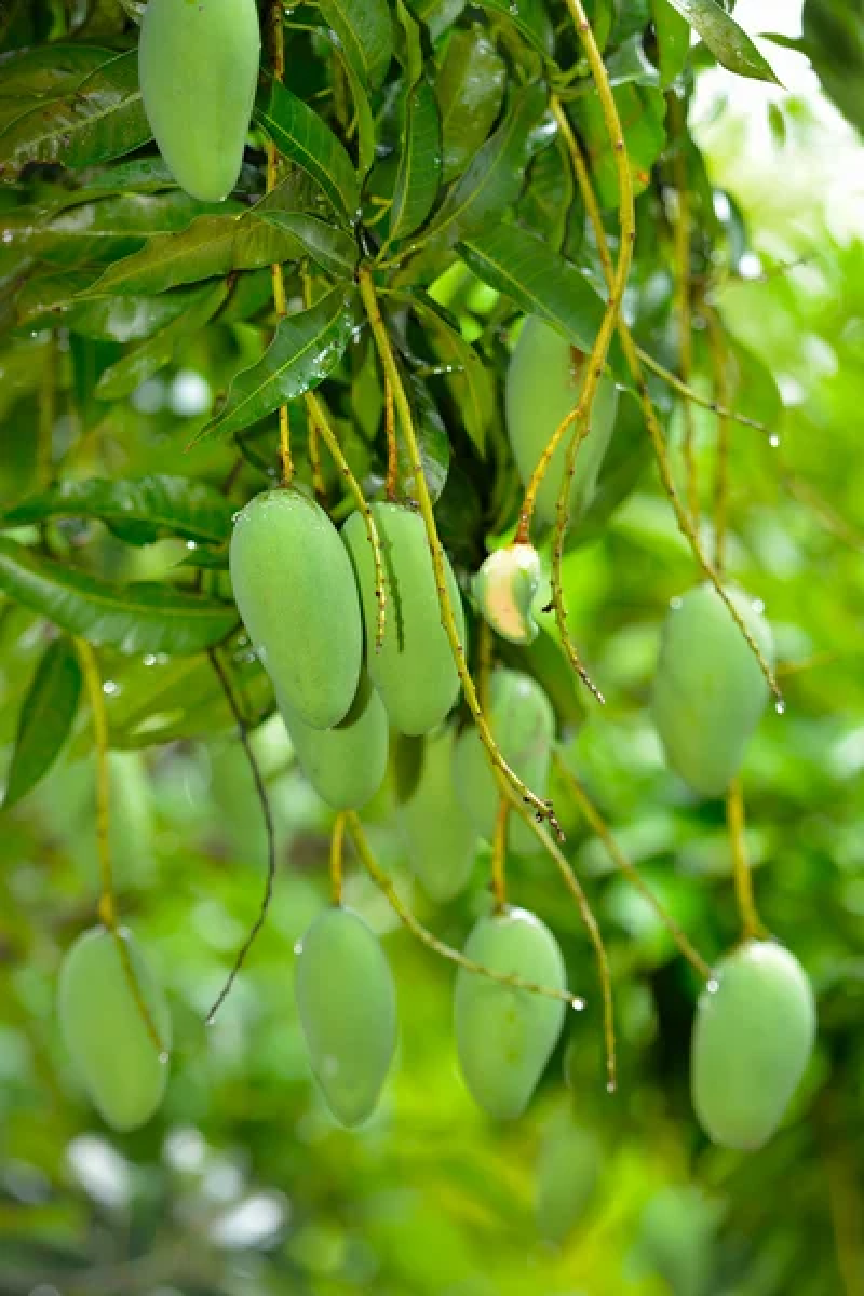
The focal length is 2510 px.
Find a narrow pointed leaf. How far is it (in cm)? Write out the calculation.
Location: (288, 363)
Opposite edges: (197, 439), (348, 303)
Size in pixels = sqrt((348 - 197)**2 + (439 - 303)**2) = 203 px
Actual size ~ 9.0 cm
Distance from the camera = focal length * actual size / size in pixels = 2510 * 9.0 / 203 = 111.3 cm
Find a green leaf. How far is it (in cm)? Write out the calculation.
Location: (197, 255)
Opposite edges: (87, 290), (292, 236)
Size in pixels = sqrt((292 - 87)**2 + (290 - 236)**2) = 212 px
Actual size ~ 9.9 cm
Distance from the camera = focal length * actual size / size in pixels = 2510 * 9.9 / 212 = 117.2 cm
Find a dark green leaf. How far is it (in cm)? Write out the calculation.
Location: (491, 173)
Opposite edges: (443, 245), (545, 91)
Size in pixels = sqrt((545 - 443)**2 + (245 - 91)**2) = 185 px
Actual size ~ 8.9 cm
Distance from the camera = focal length * actual size / size in pixels = 2510 * 8.9 / 185 = 120.8 cm
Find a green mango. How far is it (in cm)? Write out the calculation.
Location: (299, 603)
Opposite edges: (268, 491), (331, 726)
Size in pixels = sqrt((331 - 268)**2 + (726 - 491)**2) = 243 px
Actual size ~ 10.9 cm
Distance from the camera = focal length * actual size / size in pixels = 2510 * 10.9 / 243 = 112.6 cm
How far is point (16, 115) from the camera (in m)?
1.174
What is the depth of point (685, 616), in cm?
142.4
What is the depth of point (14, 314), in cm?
131.4
